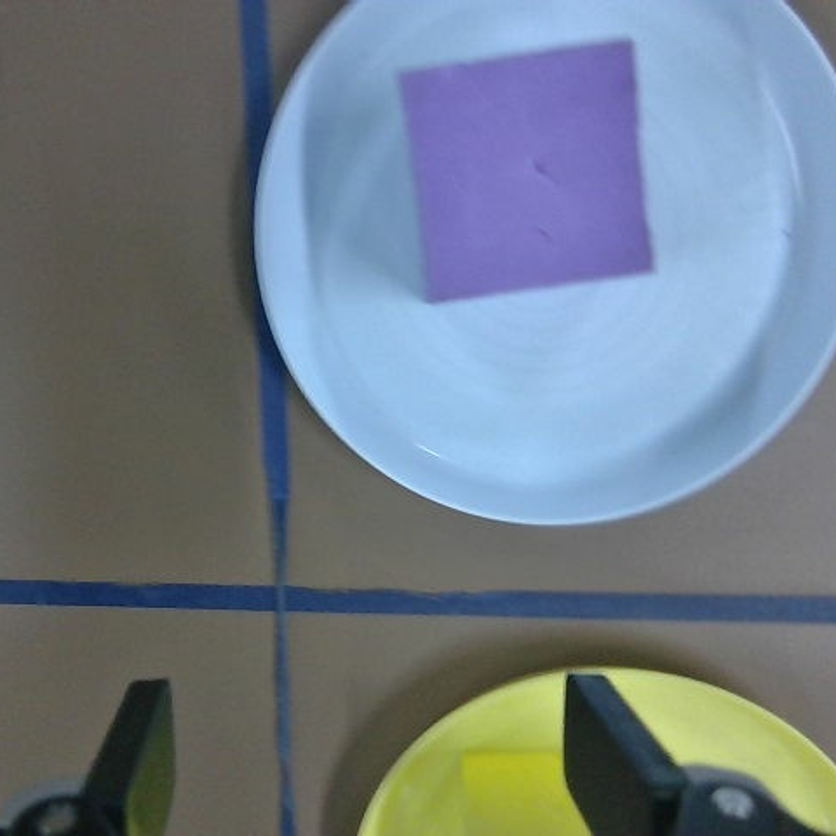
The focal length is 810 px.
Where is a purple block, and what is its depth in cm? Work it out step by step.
Pixel: (523, 140)
Endpoints: (515, 56), (544, 286)
Size in the image = √((544 - 515)² + (286 - 56)²) = 232 px
Real size ≈ 7.6 cm
Depth = focal length × real size / size in the image = 810 × 7.6 / 232 = 26.5 cm
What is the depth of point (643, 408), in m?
0.280
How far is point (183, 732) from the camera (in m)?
0.323
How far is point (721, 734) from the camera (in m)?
0.294
